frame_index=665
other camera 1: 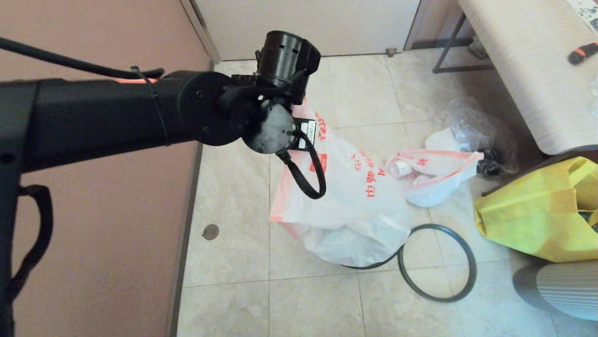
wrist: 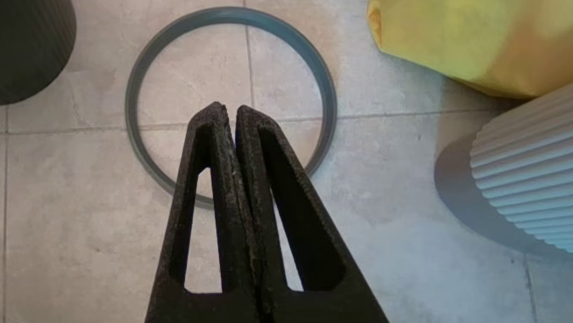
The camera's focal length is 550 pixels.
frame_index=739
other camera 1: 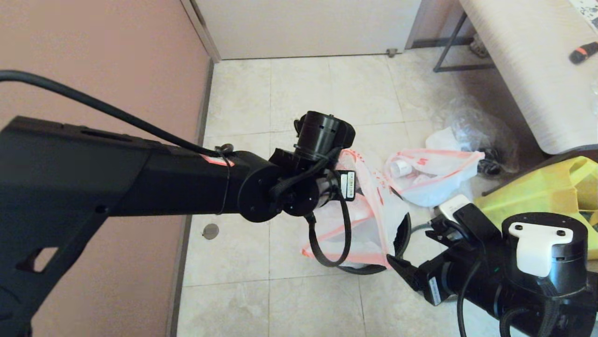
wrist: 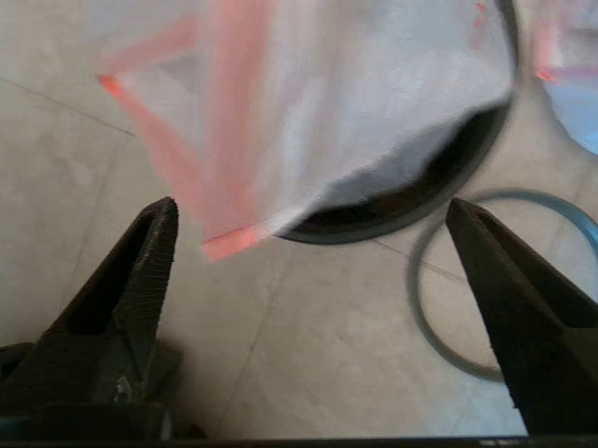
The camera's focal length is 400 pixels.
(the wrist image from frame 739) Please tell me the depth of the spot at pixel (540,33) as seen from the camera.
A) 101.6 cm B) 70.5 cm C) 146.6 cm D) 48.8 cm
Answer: D
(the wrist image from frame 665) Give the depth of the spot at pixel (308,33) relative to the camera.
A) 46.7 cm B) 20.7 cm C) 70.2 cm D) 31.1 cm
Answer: C
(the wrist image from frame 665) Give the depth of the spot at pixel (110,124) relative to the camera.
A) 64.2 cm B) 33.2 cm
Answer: A
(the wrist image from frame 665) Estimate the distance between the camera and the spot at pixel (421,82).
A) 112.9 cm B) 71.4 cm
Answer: B
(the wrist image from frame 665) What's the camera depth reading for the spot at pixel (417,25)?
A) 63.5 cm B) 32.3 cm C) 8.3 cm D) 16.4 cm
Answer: A
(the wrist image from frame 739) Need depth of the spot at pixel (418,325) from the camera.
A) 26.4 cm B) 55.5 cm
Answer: B
